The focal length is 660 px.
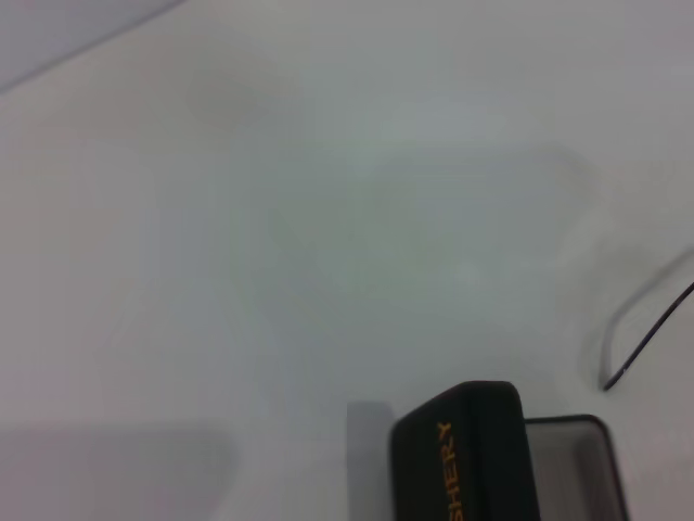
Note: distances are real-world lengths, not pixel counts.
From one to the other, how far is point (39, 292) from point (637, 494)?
25.6 centimetres

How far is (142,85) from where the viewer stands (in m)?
0.331

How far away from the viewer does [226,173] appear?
1.024ft

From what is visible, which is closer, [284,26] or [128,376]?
[128,376]

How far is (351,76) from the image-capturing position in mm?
341

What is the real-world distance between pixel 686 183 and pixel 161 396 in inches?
10.38

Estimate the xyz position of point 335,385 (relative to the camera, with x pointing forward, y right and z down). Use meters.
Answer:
(0.272, -0.002, 0.050)

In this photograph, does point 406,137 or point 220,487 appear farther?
point 406,137

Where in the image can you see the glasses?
[651,331]

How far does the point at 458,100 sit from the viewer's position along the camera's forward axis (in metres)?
0.338

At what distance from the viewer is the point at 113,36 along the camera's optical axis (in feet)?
1.125

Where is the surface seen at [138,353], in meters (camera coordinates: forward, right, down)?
(0.273, -0.083, 0.037)

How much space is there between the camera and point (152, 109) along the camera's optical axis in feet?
1.066

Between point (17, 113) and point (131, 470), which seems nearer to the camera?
point (131, 470)

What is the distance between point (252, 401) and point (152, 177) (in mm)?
117

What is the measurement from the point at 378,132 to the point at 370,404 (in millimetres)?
135

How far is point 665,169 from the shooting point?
0.327 m

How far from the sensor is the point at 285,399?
26.8 cm
